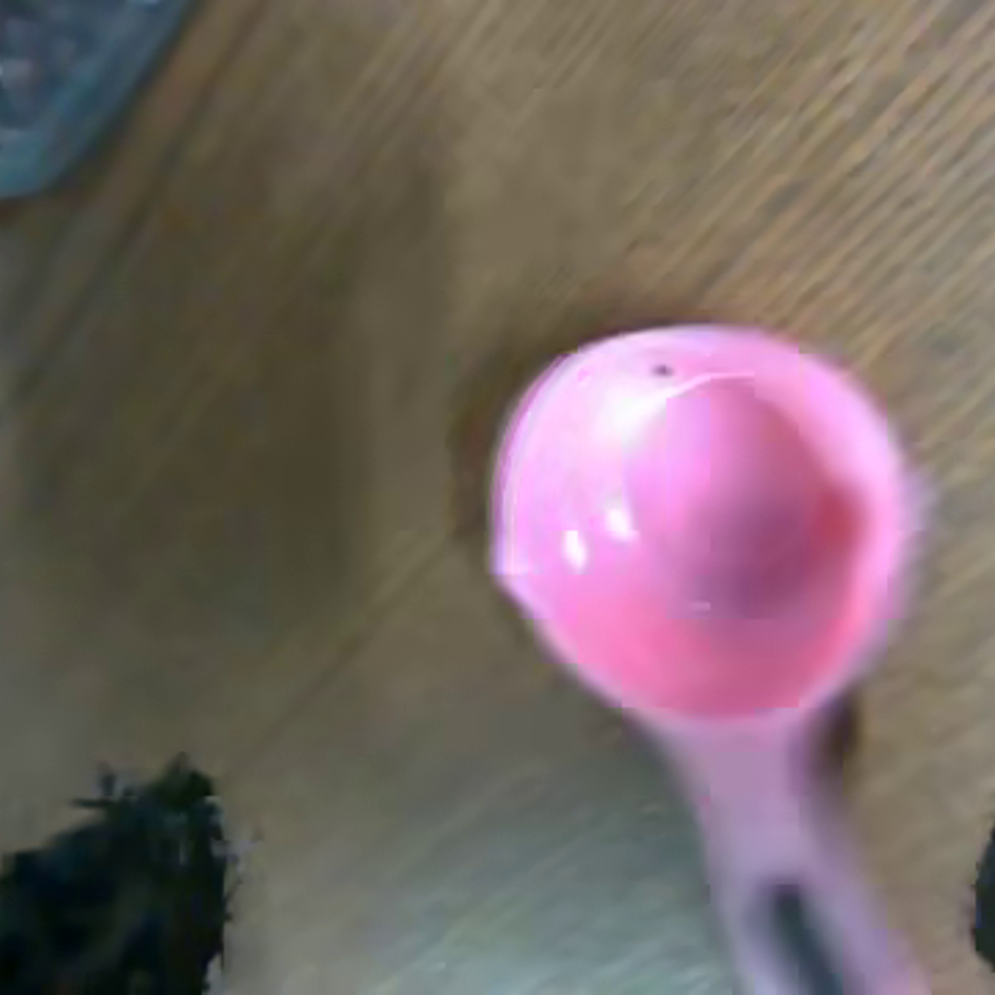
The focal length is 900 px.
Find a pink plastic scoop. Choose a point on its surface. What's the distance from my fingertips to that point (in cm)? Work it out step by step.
Where the fingertips would meet: pixel (612, 826), depth ≈ 9.5 cm
Pink plastic scoop: pixel (711, 496), depth ≈ 11.0 cm
Forward = object depth - fingertip depth = 11.0 - 9.5 = 1.5 cm
Right of the fingertips ≈ 1.2 cm
Down from the fingertips ≈ -3.5 cm
Distance = √(forward² + right² + down²) = √(1.5² + 1.2² + (-3.5)²) = 4.0 cm
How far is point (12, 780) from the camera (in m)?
0.17
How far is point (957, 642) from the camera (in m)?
0.12
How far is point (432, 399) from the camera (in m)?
0.13
